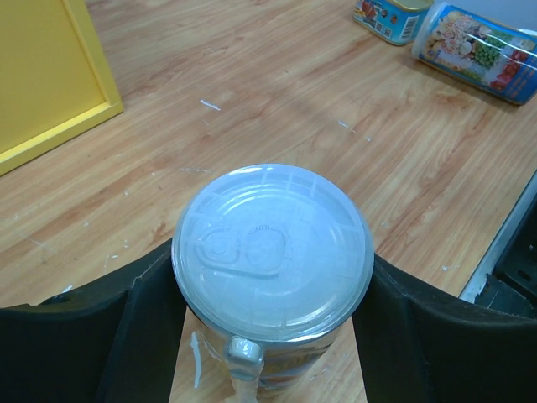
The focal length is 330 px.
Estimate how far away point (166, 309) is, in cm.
10.8
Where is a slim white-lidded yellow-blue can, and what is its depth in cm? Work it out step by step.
Pixel: (273, 243)
Edge pixels: (190, 308), (370, 234)
Apparent size = √((370 − 190)² + (308 − 234)²) = 195 px
True size ≈ 6.1 cm
Distance from the camera = focal length × true size ÷ apparent size = 330 × 6.1 ÷ 195 = 10.3 cm
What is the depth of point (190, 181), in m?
0.293
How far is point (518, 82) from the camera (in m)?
0.359
